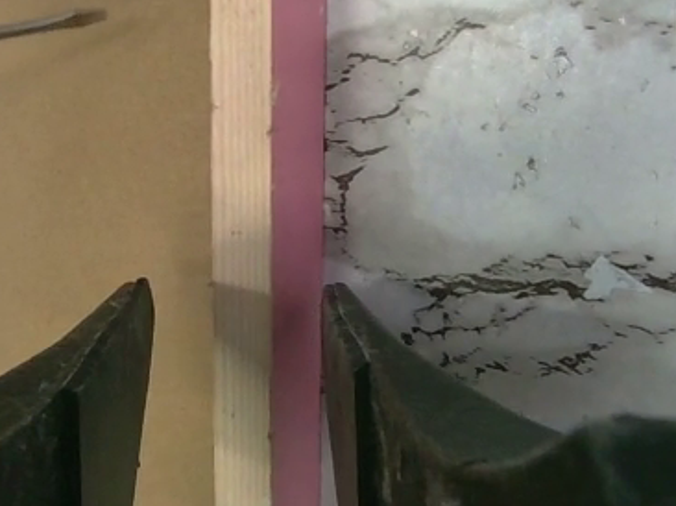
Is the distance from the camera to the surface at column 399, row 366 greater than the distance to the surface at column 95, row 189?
no
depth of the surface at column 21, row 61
182 millimetres
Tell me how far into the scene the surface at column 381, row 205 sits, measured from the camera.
150 millimetres
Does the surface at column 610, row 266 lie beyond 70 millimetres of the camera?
yes
